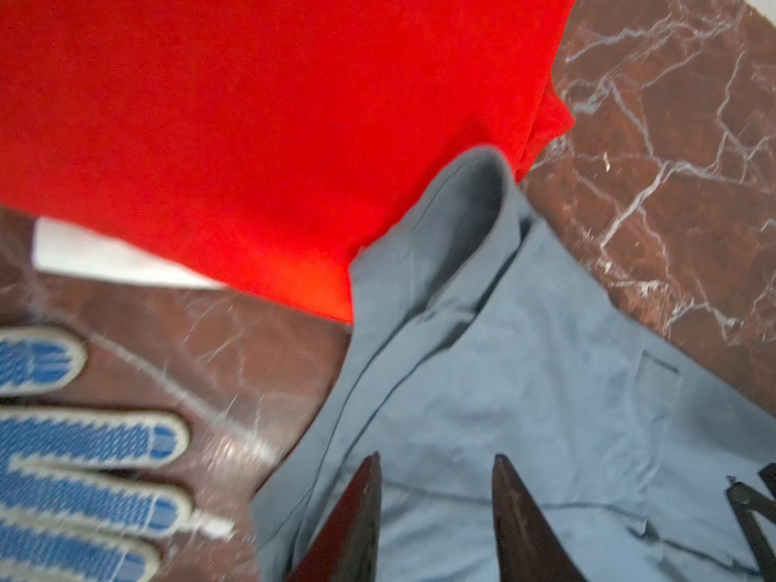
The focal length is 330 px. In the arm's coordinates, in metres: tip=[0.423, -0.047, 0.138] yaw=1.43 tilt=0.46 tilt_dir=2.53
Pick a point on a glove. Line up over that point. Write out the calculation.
Glove: pixel (55, 514)
Going straight down, the gripper lands at: (393, 369)
Offset right in the image ~ -0.186 m
Offset up in the image ~ -0.071 m
Image right, in the arm's axes = (cos(yaw), sin(yaw)) = (cos(1.43), sin(1.43)) = (0.140, 0.990)
Image up, in the arm's axes = (-sin(yaw), cos(yaw)) = (-0.990, 0.140)
Move = offset right * image right + offset up * image up = -0.186 * (0.140, 0.990) + (-0.071) * (-0.990, 0.140) = (0.044, -0.194) m
Goal = tip + move = (0.423, -0.047) + (0.044, -0.194) = (0.467, -0.241) m
Length of the move = sqrt(0.044**2 + (-0.194)**2) = 0.199 m
Lined up before moving (within 0.02 m)? 0.199 >= 0.02, so no
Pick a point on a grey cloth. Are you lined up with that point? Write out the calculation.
Grey cloth: pixel (497, 358)
Going straight down, the gripper lands at: (393, 369)
Offset right in the image ~ 0.072 m
Offset up in the image ~ -0.002 m
Image right, in the arm's axes = (cos(yaw), sin(yaw)) = (cos(1.43), sin(1.43)) = (0.140, 0.990)
Image up, in the arm's axes = (-sin(yaw), cos(yaw)) = (-0.990, 0.140)
Move = offset right * image right + offset up * image up = 0.072 * (0.140, 0.990) + (-0.002) * (-0.990, 0.140) = (0.012, 0.071) m
Goal = tip + move = (0.423, -0.047) + (0.012, 0.071) = (0.435, 0.024) m
Length of the move = sqrt(0.012**2 + 0.071**2) = 0.072 m
Lined up (within 0.02 m)? 0.072 >= 0.02, so no
